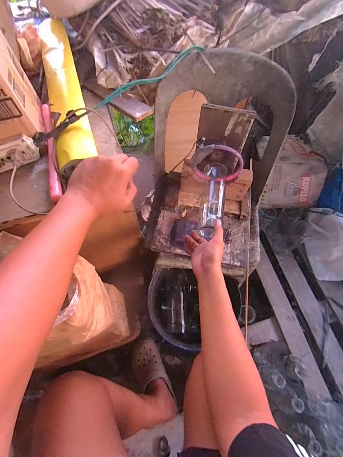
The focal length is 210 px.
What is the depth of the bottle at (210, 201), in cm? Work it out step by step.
Edge pixels: (216, 163), (207, 240)
Actual size ≈ 22.7 cm
Size in pixels = sqrt((216 - 207)^2 + (240 - 163)^2) = 78 px
Depth = focal length * actual size / size in pixels = 210 * 22.7 / 78 = 61.1 cm
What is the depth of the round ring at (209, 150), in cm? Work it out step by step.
Edge pixels: (190, 163), (243, 163)
Actual size ≈ 15.3 cm
Size in pixels = 243 - 190 = 53 px
Depth = focal length * actual size / size in pixels = 210 * 15.3 / 53 = 60.6 cm
